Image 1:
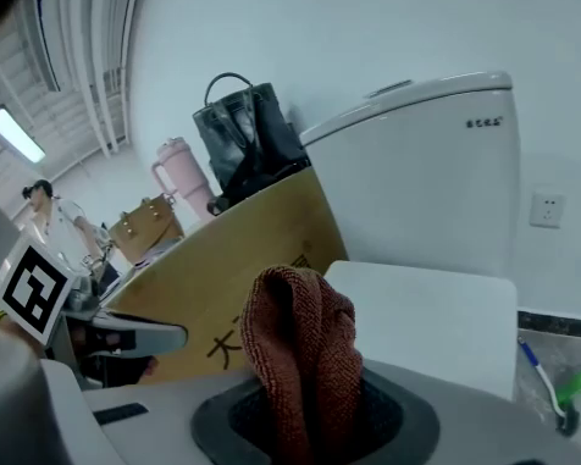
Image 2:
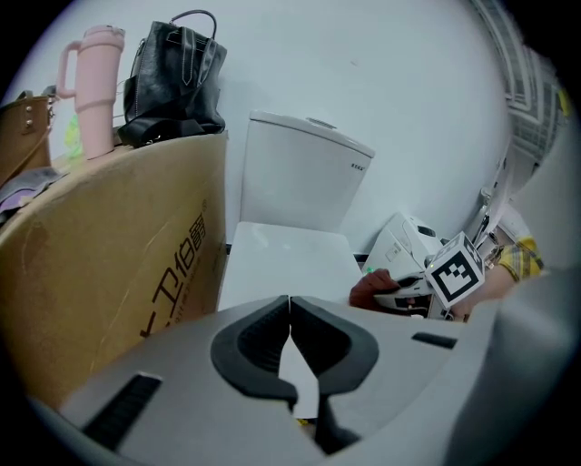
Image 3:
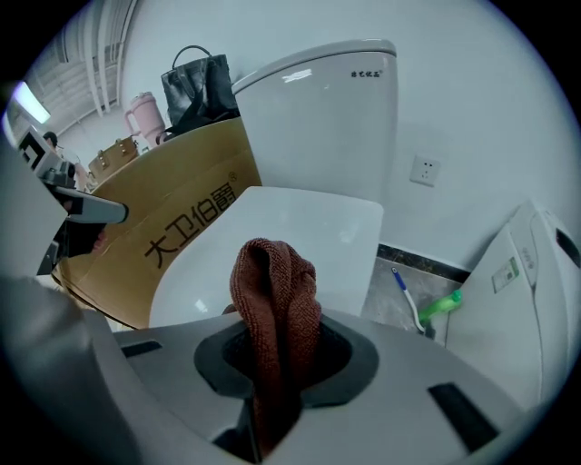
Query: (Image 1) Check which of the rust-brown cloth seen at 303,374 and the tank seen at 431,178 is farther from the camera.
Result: the tank
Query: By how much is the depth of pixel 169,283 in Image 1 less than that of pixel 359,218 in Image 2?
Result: 18.4 in
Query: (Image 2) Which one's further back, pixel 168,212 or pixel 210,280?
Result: pixel 210,280
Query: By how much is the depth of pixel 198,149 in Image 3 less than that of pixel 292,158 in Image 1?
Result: 7.5 in
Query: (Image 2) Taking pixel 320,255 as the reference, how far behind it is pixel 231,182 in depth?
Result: 6.5 in
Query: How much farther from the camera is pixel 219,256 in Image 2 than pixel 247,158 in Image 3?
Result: 4.5 in
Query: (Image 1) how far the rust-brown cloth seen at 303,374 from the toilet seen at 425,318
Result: 9.2 in
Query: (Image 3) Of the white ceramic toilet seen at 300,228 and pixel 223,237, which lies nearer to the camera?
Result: the white ceramic toilet seen at 300,228
